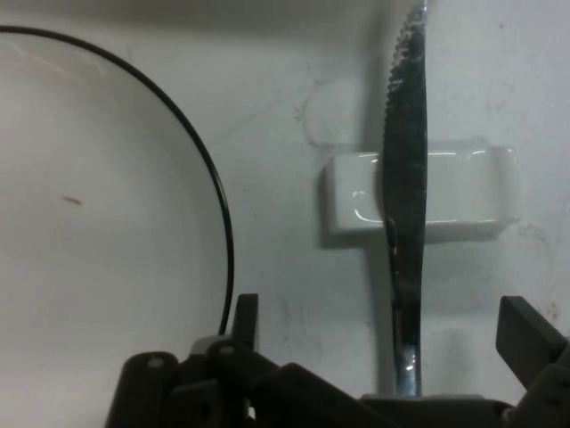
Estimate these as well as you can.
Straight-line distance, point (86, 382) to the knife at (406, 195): 150 millimeters.
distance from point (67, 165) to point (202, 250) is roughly 70 millimeters
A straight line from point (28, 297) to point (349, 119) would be 157 millimeters long.
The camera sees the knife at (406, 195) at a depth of 216 millimeters.
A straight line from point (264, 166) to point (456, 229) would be 86 millimeters long.
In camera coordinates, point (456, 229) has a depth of 225 millimeters.
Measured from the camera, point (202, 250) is 229 millimeters away.
